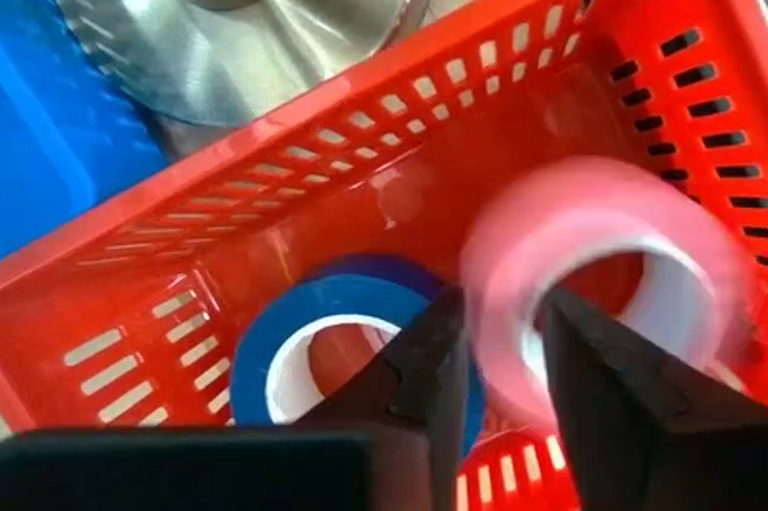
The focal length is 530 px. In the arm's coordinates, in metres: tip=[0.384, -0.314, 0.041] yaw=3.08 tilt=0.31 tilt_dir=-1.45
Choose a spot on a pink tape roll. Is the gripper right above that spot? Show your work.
Pink tape roll: pixel (579, 216)
Going straight down, the gripper lands at: (509, 297)
Error right in the image ≈ 0.015 m
Error up in the image ≈ 0.018 m
Image right, in the arm's axes = (cos(yaw), sin(yaw)) = (cos(3.08), sin(3.08)) = (-0.998, 0.062)
Image up, in the arm's axes = (-sin(yaw), cos(yaw)) = (-0.062, -0.998)
Move = error right × image right + error up × image up = 0.015 × (-0.998, 0.062) + 0.018 × (-0.062, -0.998) = (-0.016, -0.017) m
Goal = tip + move = (0.384, -0.314) + (-0.016, -0.017) = (0.368, -0.331) m
Distance to move = √((-0.016)² + (-0.017)²) = 0.023 m
Lined up (within 0.02 m)? 0.023 ≥ 0.02, so no
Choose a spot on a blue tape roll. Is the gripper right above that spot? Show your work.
Blue tape roll: pixel (374, 287)
Going straight down, the gripper lands at: (509, 297)
Error right in the image ≈ -0.031 m
Error up in the image ≈ 0.000 m
Image right, in the arm's axes = (cos(yaw), sin(yaw)) = (cos(3.08), sin(3.08)) = (-0.998, 0.062)
Image up, in the arm's axes = (-sin(yaw), cos(yaw)) = (-0.062, -0.998)
Move = error right × image right + error up × image up = -0.031 × (-0.998, 0.062) + 0.000 × (-0.062, -0.998) = (0.031, -0.002) m
Goal = tip + move = (0.384, -0.314) + (0.031, -0.002) = (0.415, -0.316) m
Distance to move = √(0.031² + (-0.002)²) = 0.031 m
Lined up (within 0.02 m)? 0.031 ≥ 0.02, so no
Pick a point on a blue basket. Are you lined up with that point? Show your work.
Blue basket: pixel (81, 157)
Going straight down, the gripper lands at: (509, 297)
Error right in the image ≈ -0.078 m
Error up in the image ≈ 0.028 m
Image right, in the arm's axes = (cos(yaw), sin(yaw)) = (cos(3.08), sin(3.08)) = (-0.998, 0.062)
Image up, in the arm's axes = (-sin(yaw), cos(yaw)) = (-0.062, -0.998)
Move = error right × image right + error up × image up = -0.078 × (-0.998, 0.062) + 0.028 × (-0.062, -0.998) = (0.076, -0.033) m
Goal = tip + move = (0.384, -0.314) + (0.076, -0.033) = (0.460, -0.347) m
Distance to move = √(0.076² + (-0.033)²) = 0.083 m
Lined up (within 0.02 m)? 0.083 ≥ 0.02, so no
